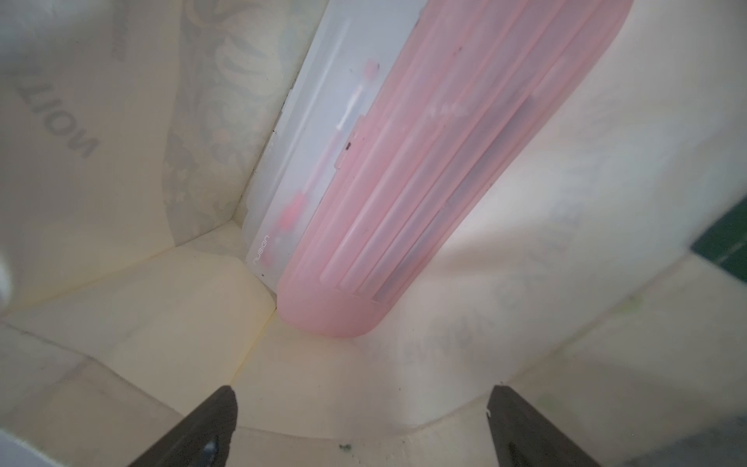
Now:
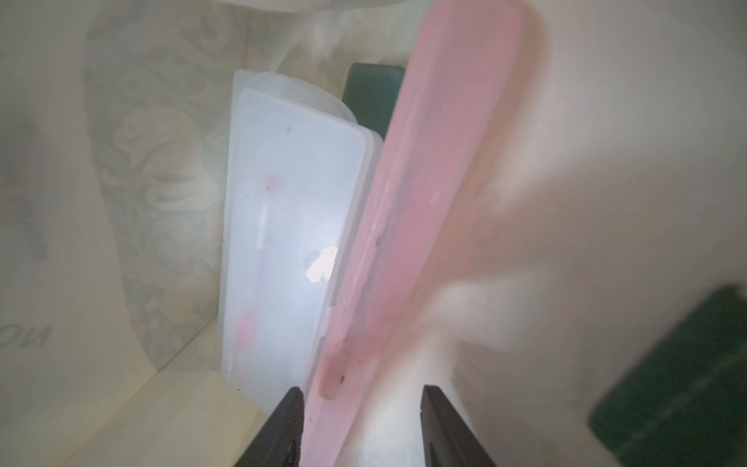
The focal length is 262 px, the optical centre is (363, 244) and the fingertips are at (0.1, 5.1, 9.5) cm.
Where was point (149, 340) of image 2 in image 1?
[173, 211]
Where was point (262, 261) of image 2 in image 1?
[335, 143]
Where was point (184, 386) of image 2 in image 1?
[205, 264]
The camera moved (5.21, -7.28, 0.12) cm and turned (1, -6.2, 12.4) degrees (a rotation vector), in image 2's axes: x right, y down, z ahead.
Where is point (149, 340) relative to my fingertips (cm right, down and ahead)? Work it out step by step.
Match in image 1: (173, 211)
Lens distortion: small, but non-square pixels can throw off triangulation
Depth by eye ≈ 21.7 cm
Right of the camera ≈ -17.7 cm
Down from the camera ≈ 7.4 cm
Offset = (right, down, depth) − fingertips = (-17.7, 7.4, 21.7) − (0.1, 5.1, 9.5) = (-17.8, 2.3, 12.2) cm
Between the fingers? no
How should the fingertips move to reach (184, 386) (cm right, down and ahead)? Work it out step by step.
Match in image 1: (205, 264)
Lens distortion: small, but non-square pixels can throw off triangulation
Depth by eye ≈ 21.4 cm
Right of the camera ≈ -14.6 cm
Down from the camera ≈ 10.8 cm
Offset = (right, down, depth) − fingertips = (-14.6, 10.8, 21.4) − (0.1, 5.1, 9.5) = (-14.7, 5.7, 11.9) cm
Between the fingers? no
